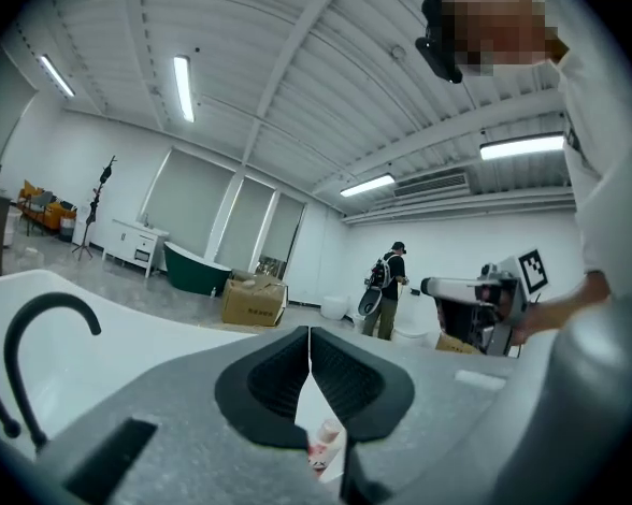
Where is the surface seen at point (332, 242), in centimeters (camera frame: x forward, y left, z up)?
(447.6, -46.5, 28.5)

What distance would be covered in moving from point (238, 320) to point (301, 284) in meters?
2.217

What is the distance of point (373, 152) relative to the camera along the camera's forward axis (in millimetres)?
2206

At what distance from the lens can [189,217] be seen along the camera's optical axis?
9.265ft

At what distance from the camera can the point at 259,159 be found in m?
3.122

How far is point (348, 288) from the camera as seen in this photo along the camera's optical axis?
13.462ft

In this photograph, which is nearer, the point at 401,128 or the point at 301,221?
the point at 401,128

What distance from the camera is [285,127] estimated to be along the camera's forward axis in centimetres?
210.4

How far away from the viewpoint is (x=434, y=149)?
5.581 ft

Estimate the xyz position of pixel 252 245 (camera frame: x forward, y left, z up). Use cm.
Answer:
(358.7, 148.3, 15.9)

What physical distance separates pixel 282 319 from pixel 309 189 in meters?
2.945

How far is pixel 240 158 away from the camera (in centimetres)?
291.5

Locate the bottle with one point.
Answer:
(325,449)

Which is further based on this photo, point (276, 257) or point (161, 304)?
point (276, 257)

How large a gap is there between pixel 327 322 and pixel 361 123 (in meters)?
3.514

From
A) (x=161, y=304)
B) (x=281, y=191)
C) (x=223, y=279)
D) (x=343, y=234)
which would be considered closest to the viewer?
(x=161, y=304)

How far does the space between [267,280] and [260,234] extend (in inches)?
63.71

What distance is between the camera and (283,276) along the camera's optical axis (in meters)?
3.969
